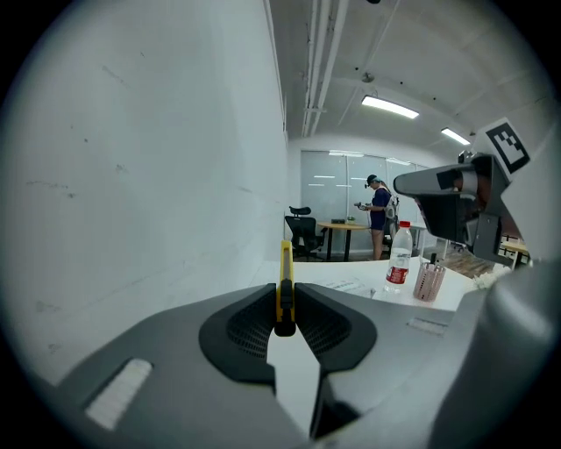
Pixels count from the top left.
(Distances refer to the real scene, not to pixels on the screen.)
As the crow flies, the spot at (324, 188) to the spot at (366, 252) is 171.0 cm.
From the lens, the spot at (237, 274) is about 31.7 cm away.
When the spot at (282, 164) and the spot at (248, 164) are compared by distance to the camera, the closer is the spot at (248, 164).
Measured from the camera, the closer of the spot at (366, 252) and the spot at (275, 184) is the spot at (275, 184).
